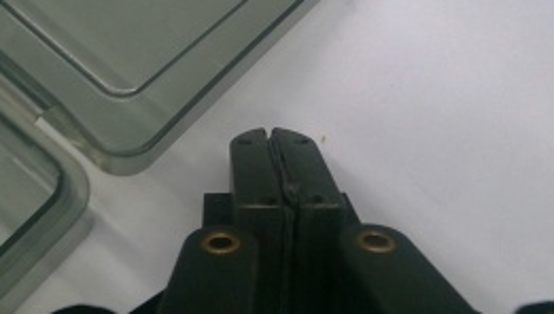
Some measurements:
Q: Say the depth of the surface at (374, 7). Round it. Say it as you would aloud.
A: Fourteen centimetres
Q: how far away is the surface at (249, 151) from the surface at (374, 7)
Round it. Say it as you would aloud.
A: Seven centimetres
Q: Please tell me the depth of the surface at (323, 54) as seen from the camera. Round it. Say it as you would aloud.
A: Thirteen centimetres
Q: distance camera the surface at (164, 253)
Round it. Say it as you would aloud.
A: Eleven centimetres
Q: What is the distance between the camera and the surface at (209, 234)? Round it. Say it as you would aloud.
A: Seven centimetres
Q: What's the depth of the surface at (249, 151) in this frame? Round it. Say it as you would aloud.
A: Nine centimetres
Q: Tell me how far into the scene the surface at (94, 245) sits, measured from the camera. Round it. Say it as you would aloud.
A: Eleven centimetres
